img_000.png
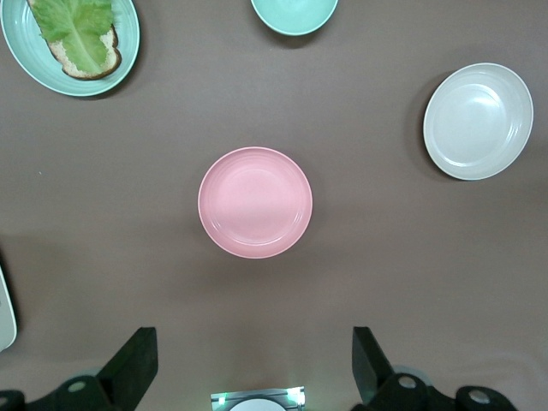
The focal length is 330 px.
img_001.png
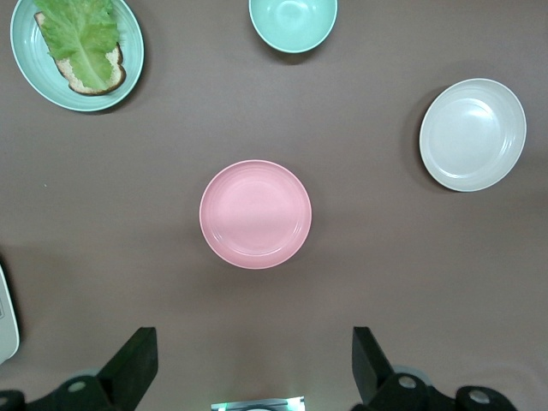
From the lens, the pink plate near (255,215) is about six hundred eight millimetres away.
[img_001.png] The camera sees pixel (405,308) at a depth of six hundred sixty-nine millimetres.
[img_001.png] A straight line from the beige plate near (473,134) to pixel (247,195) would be four hundred twenty-five millimetres long.
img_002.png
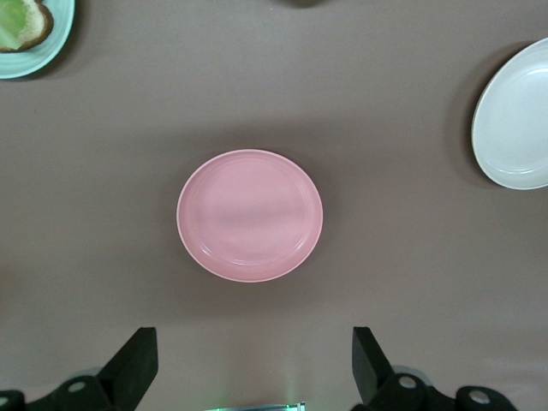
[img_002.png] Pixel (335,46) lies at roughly three hundred ninety-seven millimetres from the camera.
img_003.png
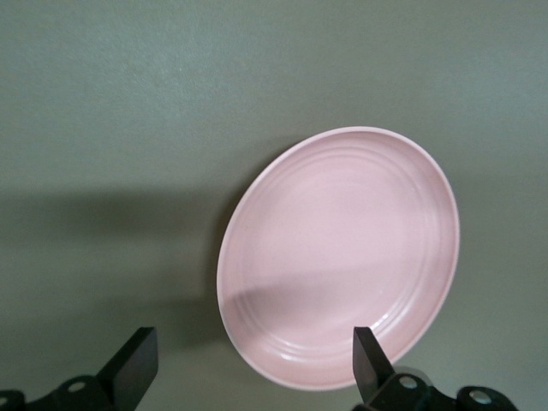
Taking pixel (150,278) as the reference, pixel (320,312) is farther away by forty-seven millimetres.
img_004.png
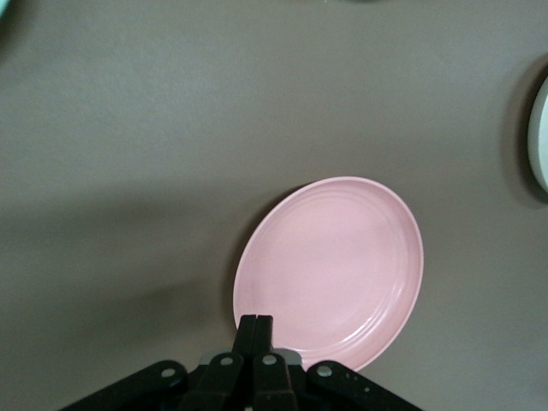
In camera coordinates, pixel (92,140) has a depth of two hundred twenty-seven millimetres.
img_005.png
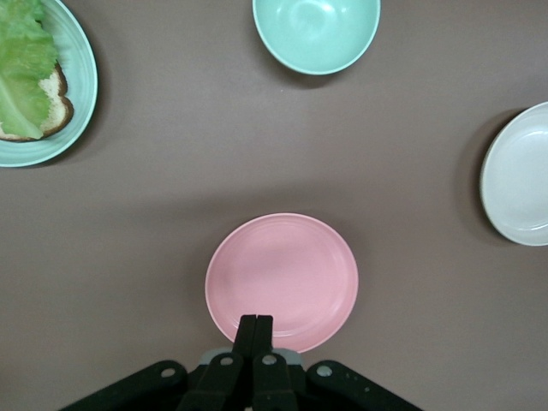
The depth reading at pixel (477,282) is four hundred eighty-nine millimetres.
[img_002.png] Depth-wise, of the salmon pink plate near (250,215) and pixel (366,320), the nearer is the salmon pink plate near (250,215).
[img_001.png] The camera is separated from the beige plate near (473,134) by six hundred millimetres.
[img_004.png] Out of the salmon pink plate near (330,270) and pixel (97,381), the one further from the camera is the salmon pink plate near (330,270).
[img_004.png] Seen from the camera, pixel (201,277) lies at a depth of two hundred seventy-four millimetres.
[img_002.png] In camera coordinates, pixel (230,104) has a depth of four hundred fourteen millimetres.
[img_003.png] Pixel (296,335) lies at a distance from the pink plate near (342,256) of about seventy-one millimetres.
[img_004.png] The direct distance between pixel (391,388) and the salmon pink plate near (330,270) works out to one hundred eighty-six millimetres.
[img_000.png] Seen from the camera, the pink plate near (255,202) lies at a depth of five hundred ninety-five millimetres.
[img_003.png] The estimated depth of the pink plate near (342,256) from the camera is two hundred fifty-nine millimetres.
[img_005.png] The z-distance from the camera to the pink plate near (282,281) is four hundred forty-seven millimetres.
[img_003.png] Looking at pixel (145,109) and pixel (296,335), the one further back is pixel (296,335).
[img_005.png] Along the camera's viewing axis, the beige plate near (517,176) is four hundred fifty-seven millimetres out.
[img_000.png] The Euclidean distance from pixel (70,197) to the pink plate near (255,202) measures three hundred twenty-four millimetres.
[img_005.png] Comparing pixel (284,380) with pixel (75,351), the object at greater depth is pixel (75,351).
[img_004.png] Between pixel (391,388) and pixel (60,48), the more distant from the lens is pixel (391,388).
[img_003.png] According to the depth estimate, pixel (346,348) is two hundred seventy-two millimetres from the camera.
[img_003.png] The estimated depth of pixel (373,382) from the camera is one hundred fifteen millimetres.
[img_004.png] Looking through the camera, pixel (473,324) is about four hundred twenty-five millimetres away.
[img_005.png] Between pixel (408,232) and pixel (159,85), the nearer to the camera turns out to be pixel (159,85).
